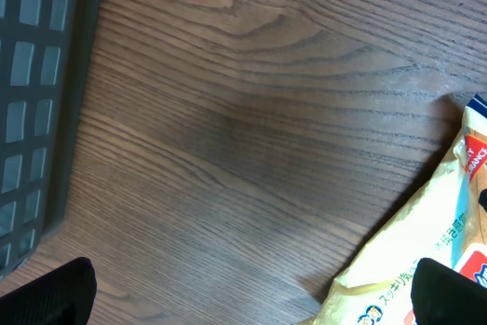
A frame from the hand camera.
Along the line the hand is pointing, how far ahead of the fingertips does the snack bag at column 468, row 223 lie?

7.8 centimeters

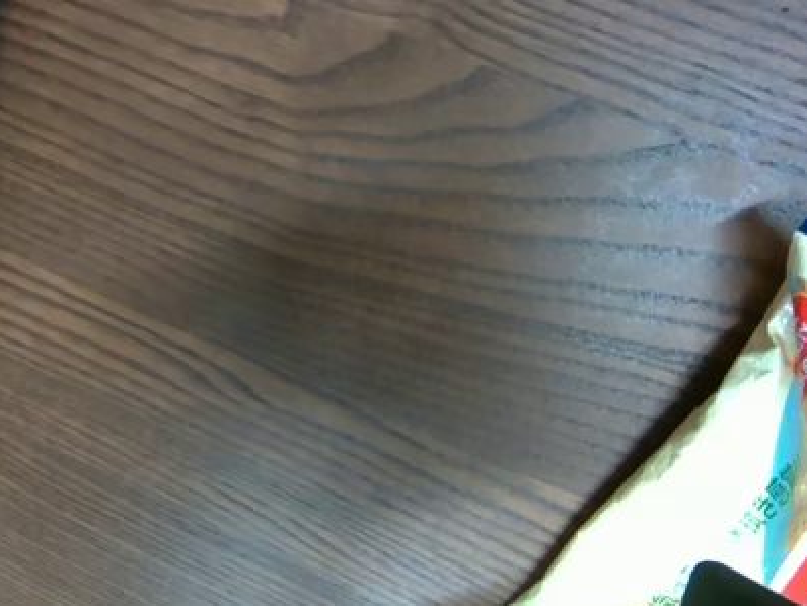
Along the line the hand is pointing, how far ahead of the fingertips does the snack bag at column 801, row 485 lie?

7.8 centimeters

